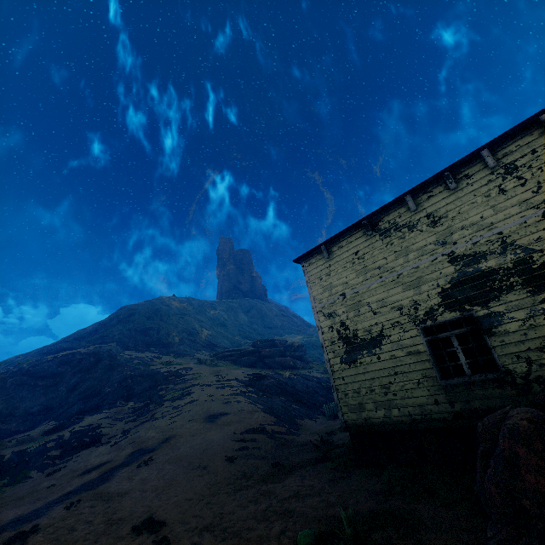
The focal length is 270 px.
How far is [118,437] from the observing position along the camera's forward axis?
16.3 m

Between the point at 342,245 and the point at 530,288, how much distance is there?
16.7 feet

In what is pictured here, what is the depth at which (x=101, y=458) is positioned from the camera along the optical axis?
13.5 metres

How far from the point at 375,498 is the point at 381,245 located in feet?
21.5

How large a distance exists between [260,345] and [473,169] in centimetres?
3784

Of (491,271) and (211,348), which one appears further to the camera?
(211,348)

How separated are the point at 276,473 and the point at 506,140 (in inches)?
461

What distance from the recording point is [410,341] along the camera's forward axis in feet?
25.2

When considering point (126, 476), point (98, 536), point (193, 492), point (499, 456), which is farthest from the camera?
point (126, 476)

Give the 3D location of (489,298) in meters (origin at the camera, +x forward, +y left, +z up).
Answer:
(6.58, -5.23, -0.63)

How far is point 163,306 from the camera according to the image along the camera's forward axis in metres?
49.9

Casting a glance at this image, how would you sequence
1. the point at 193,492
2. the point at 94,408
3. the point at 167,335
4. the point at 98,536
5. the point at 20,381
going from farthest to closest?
the point at 167,335
the point at 20,381
the point at 94,408
the point at 193,492
the point at 98,536

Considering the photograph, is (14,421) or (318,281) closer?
(318,281)

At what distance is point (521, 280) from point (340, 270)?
15.7ft

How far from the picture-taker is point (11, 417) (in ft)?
75.7

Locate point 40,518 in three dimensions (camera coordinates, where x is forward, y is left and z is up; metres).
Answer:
(8.30, 7.07, -7.49)

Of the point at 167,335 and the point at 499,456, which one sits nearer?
the point at 499,456

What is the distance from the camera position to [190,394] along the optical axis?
64.9ft

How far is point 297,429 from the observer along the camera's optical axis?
16266 mm

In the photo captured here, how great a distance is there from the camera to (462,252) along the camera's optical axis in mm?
7113

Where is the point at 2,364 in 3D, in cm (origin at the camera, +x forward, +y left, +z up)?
(4259, 4226, -1431)

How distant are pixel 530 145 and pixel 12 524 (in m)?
17.7

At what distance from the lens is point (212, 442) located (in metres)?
12.0
